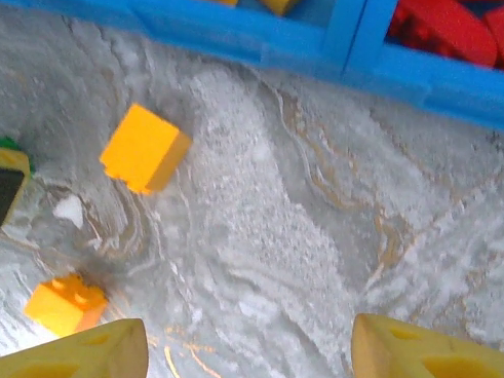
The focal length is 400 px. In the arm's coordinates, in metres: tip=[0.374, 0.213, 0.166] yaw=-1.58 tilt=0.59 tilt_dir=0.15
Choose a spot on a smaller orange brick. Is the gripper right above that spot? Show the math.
Smaller orange brick: at (66, 305)
Going straight down, the gripper lands at: (275, 277)
Error right in the image ≈ -0.113 m
Error up in the image ≈ -0.012 m
Image right, in the arm's axes = (cos(yaw), sin(yaw)) = (cos(-1.58), sin(-1.58)) = (-0.009, -1.000)
Image up, in the arm's axes = (-sin(yaw), cos(yaw)) = (1.000, -0.009)
Move = error right · image right + error up · image up = -0.113 · (-0.009, -1.000) + (-0.012) · (1.000, -0.009) = (-0.011, 0.113) m
Goal = tip + move = (0.374, 0.213) + (-0.011, 0.113) = (0.363, 0.326) m
Distance to move = √((-0.011)² + 0.113²) = 0.114 m
Lined up (within 0.02 m)? 0.114 ≥ 0.02, so no
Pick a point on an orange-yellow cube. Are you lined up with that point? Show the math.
Orange-yellow cube: at (145, 148)
Going straight down, the gripper lands at: (275, 277)
Error right in the image ≈ -0.068 m
Error up in the image ≈ 0.073 m
Image right, in the arm's axes = (cos(yaw), sin(yaw)) = (cos(-1.58), sin(-1.58)) = (-0.009, -1.000)
Image up, in the arm's axes = (-sin(yaw), cos(yaw)) = (1.000, -0.009)
Move = error right · image right + error up · image up = -0.068 · (-0.009, -1.000) + 0.073 · (1.000, -0.009) = (0.074, 0.067) m
Goal = tip + move = (0.374, 0.213) + (0.074, 0.067) = (0.448, 0.280) m
Distance to move = √(0.074² + 0.067²) = 0.100 m
Lined up (within 0.02 m)? 0.100 ≥ 0.02, so no
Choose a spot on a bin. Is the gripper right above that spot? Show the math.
Bin: at (224, 35)
Going straight down, the gripper lands at: (275, 277)
Error right in the image ≈ -0.020 m
Error up in the image ≈ 0.126 m
Image right, in the arm's axes = (cos(yaw), sin(yaw)) = (cos(-1.58), sin(-1.58)) = (-0.009, -1.000)
Image up, in the arm's axes = (-sin(yaw), cos(yaw)) = (1.000, -0.009)
Move = error right · image right + error up · image up = -0.020 · (-0.009, -1.000) + 0.126 · (1.000, -0.009) = (0.126, 0.019) m
Goal = tip + move = (0.374, 0.213) + (0.126, 0.019) = (0.500, 0.232) m
Distance to move = √(0.126² + 0.019²) = 0.127 m
Lined up (within 0.02 m)? 0.127 ≥ 0.02, so no
